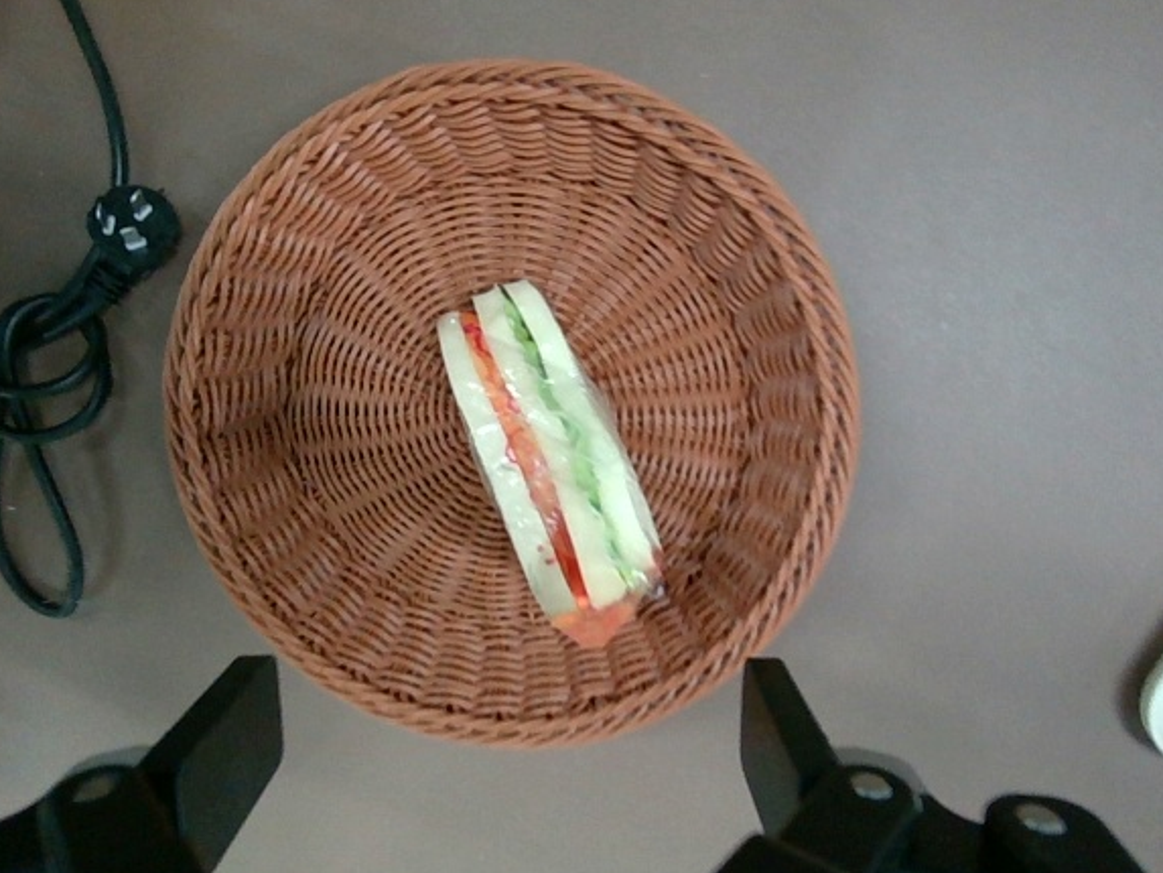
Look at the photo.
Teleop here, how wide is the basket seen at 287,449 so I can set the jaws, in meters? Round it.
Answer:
Roughly 0.29 m.
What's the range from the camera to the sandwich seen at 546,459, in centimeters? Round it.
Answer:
Approximately 29 cm.
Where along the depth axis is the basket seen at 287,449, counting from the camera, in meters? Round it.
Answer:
Close to 0.38 m.
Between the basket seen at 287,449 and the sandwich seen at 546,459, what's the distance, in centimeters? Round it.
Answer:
Best guess: 15 cm.
